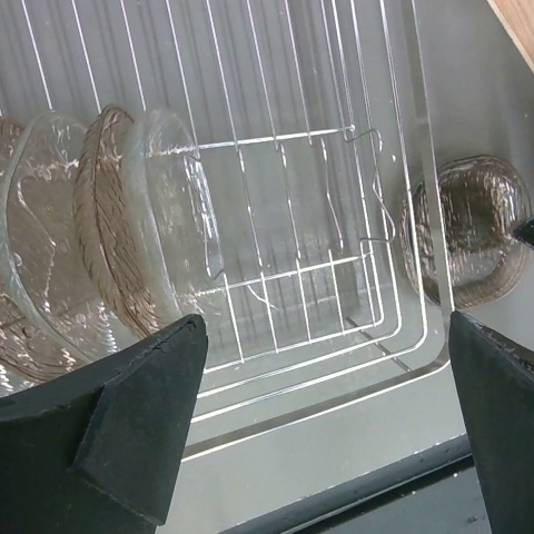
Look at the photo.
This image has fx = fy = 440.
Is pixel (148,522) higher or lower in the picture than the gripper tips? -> lower
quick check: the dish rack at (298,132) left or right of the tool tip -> left
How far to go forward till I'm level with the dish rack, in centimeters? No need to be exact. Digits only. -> 25
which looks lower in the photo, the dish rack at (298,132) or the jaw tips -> the jaw tips
